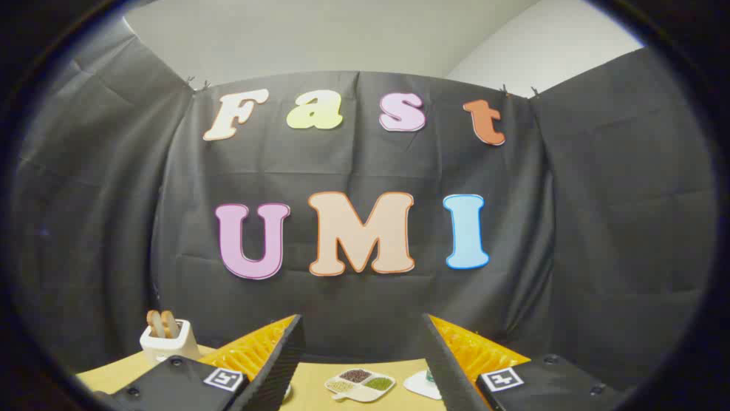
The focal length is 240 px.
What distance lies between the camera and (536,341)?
621mm

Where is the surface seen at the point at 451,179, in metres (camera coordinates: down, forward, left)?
(-0.111, 0.843, -0.313)

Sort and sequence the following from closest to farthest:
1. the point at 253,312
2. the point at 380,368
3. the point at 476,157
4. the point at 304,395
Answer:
1. the point at 304,395
2. the point at 380,368
3. the point at 253,312
4. the point at 476,157

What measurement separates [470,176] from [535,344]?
821mm

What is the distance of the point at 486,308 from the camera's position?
69.3 centimetres

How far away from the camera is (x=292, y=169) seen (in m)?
0.836

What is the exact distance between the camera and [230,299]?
2.308 feet

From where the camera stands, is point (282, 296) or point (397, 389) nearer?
point (397, 389)

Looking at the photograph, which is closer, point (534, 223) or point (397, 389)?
point (397, 389)

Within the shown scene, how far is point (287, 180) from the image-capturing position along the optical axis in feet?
2.704

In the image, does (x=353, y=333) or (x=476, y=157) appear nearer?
(x=353, y=333)

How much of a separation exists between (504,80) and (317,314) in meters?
1.803

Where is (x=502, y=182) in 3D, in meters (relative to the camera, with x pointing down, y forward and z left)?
(-0.112, 0.836, -0.535)

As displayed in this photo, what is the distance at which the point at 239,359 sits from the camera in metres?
0.076

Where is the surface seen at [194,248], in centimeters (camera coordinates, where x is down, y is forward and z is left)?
(16.5, 73.8, 64.5)

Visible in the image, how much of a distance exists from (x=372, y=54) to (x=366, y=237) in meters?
2.065

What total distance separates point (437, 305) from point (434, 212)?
0.370 meters

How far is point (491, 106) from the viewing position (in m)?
0.939

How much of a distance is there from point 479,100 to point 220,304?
1459 millimetres

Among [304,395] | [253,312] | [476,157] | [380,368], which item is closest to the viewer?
[304,395]

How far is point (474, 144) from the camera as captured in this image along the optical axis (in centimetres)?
88.2

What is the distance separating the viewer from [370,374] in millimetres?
545

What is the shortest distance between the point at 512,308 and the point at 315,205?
0.826 meters
